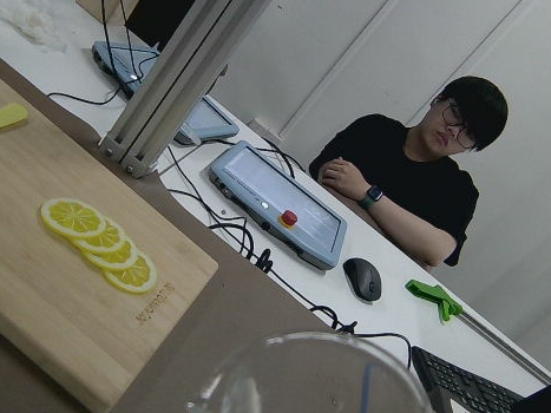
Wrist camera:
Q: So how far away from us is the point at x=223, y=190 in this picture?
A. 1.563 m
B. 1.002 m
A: B
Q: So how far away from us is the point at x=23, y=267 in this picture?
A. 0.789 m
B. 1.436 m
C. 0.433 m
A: C
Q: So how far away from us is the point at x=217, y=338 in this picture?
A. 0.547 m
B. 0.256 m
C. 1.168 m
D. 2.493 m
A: A
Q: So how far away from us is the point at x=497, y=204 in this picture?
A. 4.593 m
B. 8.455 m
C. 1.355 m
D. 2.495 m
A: D
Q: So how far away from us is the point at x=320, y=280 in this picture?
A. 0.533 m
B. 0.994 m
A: B
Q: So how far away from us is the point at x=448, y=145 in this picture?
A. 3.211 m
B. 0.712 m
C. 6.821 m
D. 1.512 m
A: D
